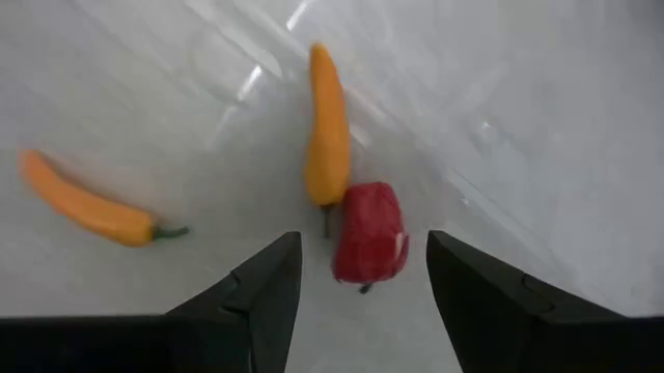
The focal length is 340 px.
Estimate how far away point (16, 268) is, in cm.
12.6
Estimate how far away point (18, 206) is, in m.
0.121
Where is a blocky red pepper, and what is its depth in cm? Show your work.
Position in the image: (369, 232)
Edges: (368, 284), (380, 182)
Span in the image = √((380 − 368)² + (284 − 182)²) = 103 px
Actual span ≈ 3.6 cm
Distance from the camera = focal length × actual span ÷ span in the image = 340 × 3.6 ÷ 103 = 11.9 cm
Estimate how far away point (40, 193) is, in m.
0.114
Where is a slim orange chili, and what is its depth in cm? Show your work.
Position in the image: (327, 126)
Edges: (324, 214), (332, 60)
Span in the image = √((332 − 324)² + (214 − 60)²) = 154 px
Actual span ≈ 5.4 cm
Distance from the camera = focal length × actual span ÷ span in the image = 340 × 5.4 ÷ 154 = 11.9 cm
